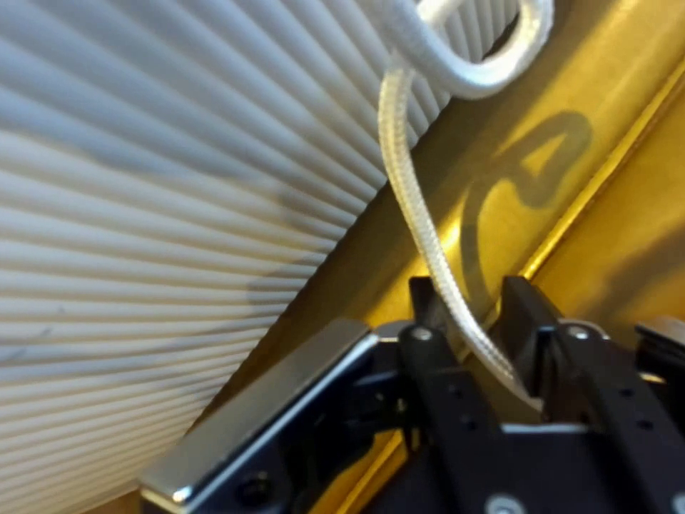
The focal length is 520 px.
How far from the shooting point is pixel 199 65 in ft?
0.34

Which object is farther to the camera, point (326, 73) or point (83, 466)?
point (83, 466)

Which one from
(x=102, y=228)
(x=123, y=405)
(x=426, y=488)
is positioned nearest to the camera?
(x=426, y=488)

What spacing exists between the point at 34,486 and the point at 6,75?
5.42 inches

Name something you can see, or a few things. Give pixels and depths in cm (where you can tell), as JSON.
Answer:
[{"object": "white bin", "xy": [126, 235], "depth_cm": 11.9}, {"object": "white cord", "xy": [405, 178]}]

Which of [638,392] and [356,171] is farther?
[356,171]

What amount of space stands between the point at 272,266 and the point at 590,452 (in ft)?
0.39

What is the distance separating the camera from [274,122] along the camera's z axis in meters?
0.13

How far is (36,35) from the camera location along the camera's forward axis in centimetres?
7.9

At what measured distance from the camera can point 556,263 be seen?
185 mm

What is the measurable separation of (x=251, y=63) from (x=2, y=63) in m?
0.04

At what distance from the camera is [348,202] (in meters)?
0.19

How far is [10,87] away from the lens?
8.1 centimetres

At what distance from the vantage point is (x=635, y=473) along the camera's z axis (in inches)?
2.87

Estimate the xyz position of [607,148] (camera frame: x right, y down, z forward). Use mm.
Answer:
(95, -39, 181)

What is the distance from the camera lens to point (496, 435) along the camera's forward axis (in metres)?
0.08

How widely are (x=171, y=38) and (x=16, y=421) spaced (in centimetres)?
10.5

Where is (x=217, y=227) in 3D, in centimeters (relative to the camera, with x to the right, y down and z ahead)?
(-3.3, -0.8, 14.1)
